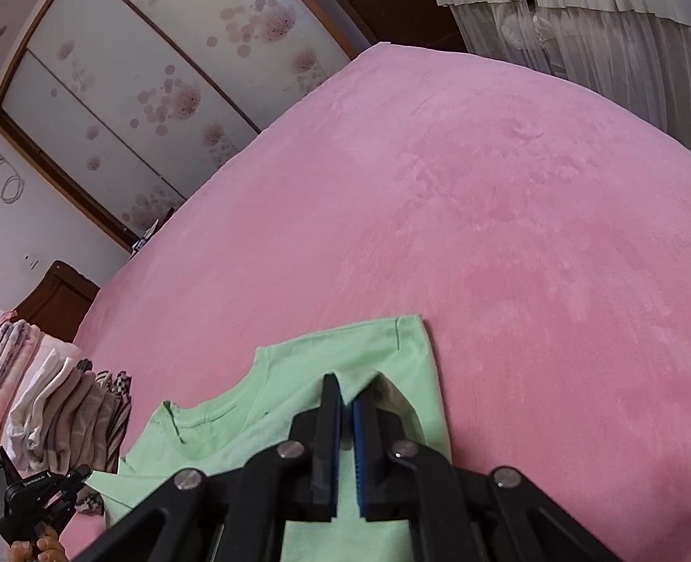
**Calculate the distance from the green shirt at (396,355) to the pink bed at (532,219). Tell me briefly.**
Between the green shirt at (396,355) and the pink bed at (532,219), the distance is 13.1 centimetres.

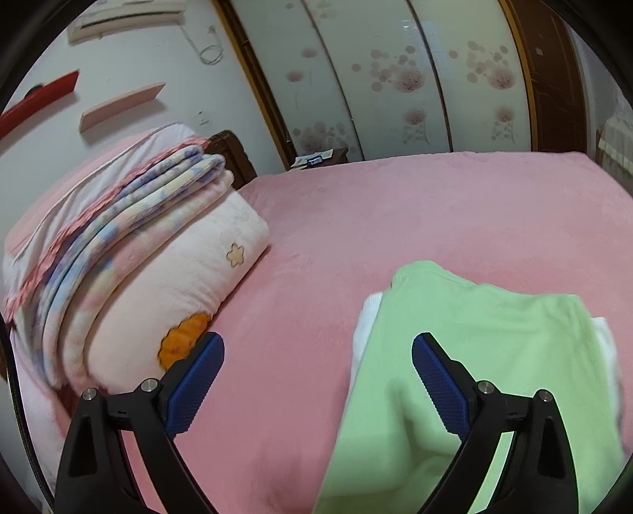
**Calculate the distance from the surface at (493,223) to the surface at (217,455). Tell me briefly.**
Between the surface at (493,223) and the surface at (217,455), the distance is 87.9 centimetres.

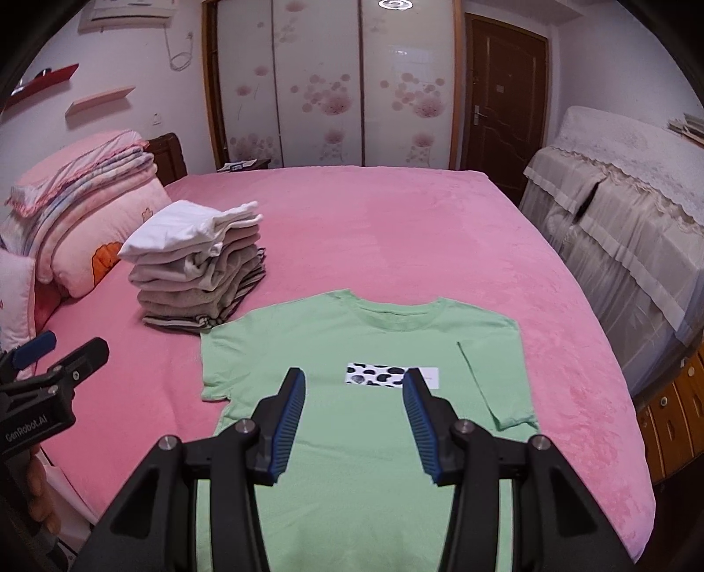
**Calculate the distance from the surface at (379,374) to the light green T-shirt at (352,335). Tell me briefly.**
Between the surface at (379,374) and the light green T-shirt at (352,335), the distance is 8.9 centimetres.

